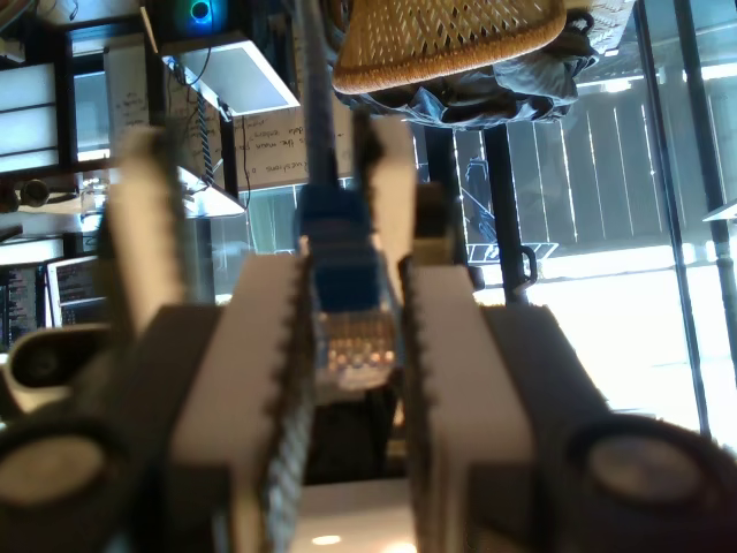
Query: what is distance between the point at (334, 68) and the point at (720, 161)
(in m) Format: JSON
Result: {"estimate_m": 2.39}
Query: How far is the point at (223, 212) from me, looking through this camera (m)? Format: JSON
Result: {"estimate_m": 2.17}
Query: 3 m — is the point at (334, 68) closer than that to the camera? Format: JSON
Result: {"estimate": true}
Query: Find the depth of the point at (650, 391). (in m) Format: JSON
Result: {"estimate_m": 3.55}
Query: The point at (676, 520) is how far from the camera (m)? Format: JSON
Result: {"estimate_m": 0.06}
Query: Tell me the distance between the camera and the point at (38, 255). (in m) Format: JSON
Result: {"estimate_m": 2.35}
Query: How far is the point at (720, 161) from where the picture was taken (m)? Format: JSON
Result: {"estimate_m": 3.20}
